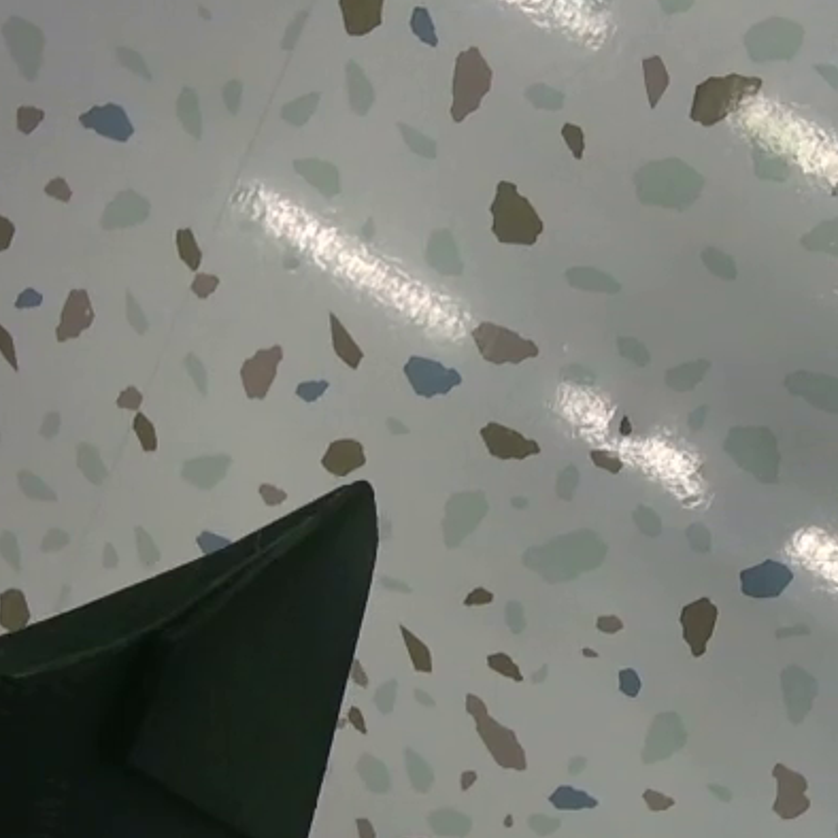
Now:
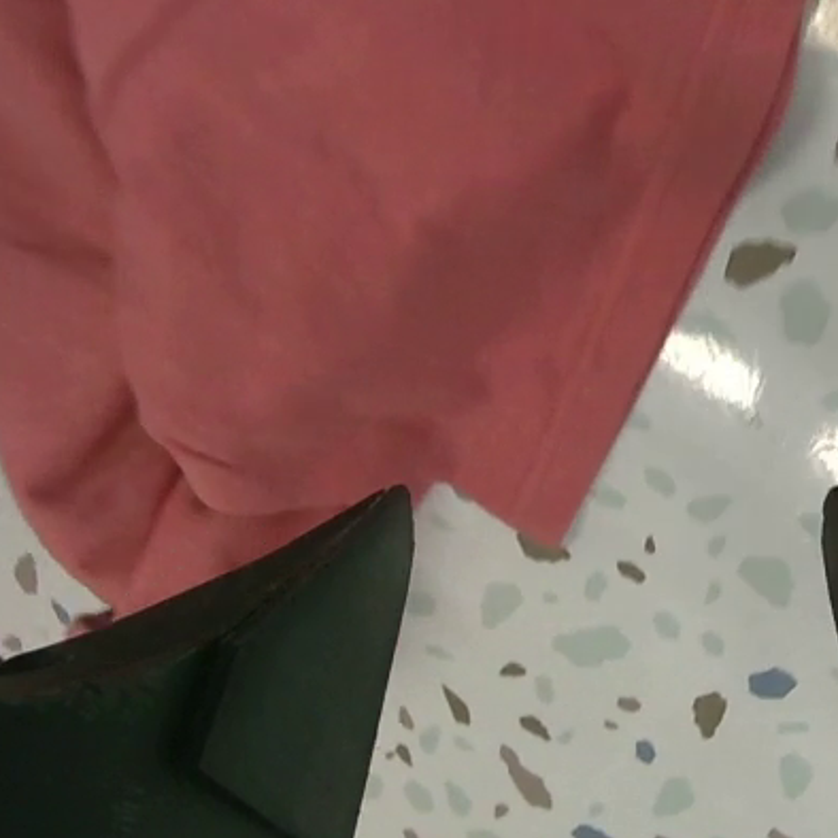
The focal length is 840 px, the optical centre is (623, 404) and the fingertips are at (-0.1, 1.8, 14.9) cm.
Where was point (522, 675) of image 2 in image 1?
[489, 602]
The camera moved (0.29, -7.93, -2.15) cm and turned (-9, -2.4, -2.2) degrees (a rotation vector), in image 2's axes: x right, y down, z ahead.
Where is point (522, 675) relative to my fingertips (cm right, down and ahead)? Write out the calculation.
Match in image 1: (489, 602)
Lens distortion: small
Without the rotation = (489, 602) rotated by (9, 2.4, 2.2) degrees = (523, 461)
Parallax in y = 461 − 675 = -214 px
Pixels from centre = 461 − 404 = 57 px
Depth = (focal length × move down − pixels from centre × move ahead) ÷ parallax = (840 × (-7.93) − 57 × (-2.15)) ÷ (-214) = (-6661.2 − (-122.55)) ÷ (-214) = -6538.65 ÷ (-214) = 30.6 cm
Right of the camera = (x − centre x) × depth ÷ focal length = (522 − 623) × 30.6 ÷ 840 = -3.7 cm
Down from the camera = (y − centre y) × depth ÷ focal length = (675 − 404) × 30.6 ÷ 840 = 9.9 cm
From the fingertips = (right, down, depth) − fingertips = (-3.7, 9.9, 30.6) − (-0.1, 1.8, 14.9) = (-3.6, 8.1, 15.7) cm
Between the fingers? no
